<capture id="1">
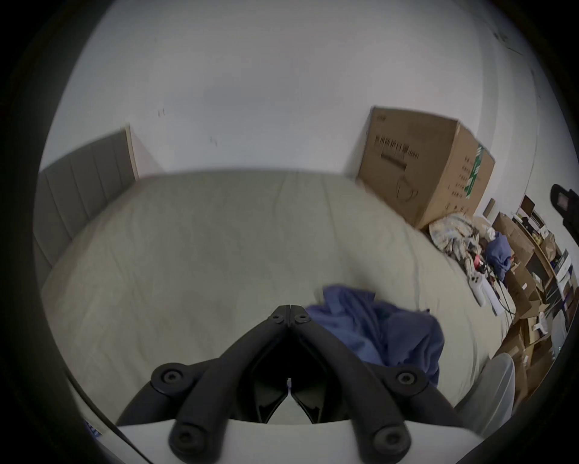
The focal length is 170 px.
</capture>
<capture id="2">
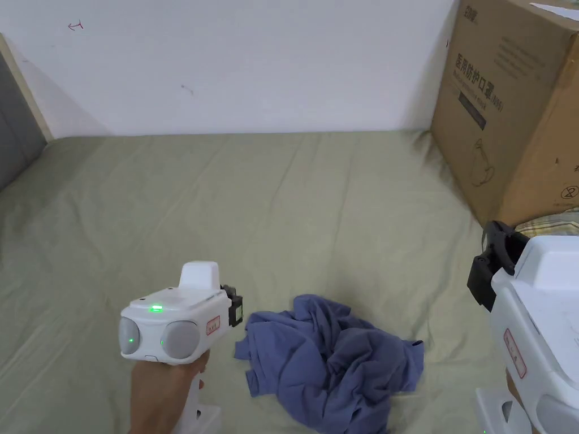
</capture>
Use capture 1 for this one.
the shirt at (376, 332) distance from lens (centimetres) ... 23.1
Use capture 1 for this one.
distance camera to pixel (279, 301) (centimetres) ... 31.3
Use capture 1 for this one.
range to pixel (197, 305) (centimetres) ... 27.8
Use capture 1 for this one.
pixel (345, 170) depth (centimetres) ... 105.2
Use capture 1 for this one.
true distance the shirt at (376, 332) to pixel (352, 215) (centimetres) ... 45.2
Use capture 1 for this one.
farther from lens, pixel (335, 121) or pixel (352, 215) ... pixel (335, 121)
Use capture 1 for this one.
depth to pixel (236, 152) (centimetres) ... 89.1
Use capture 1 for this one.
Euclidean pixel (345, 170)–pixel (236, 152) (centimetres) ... 69.8
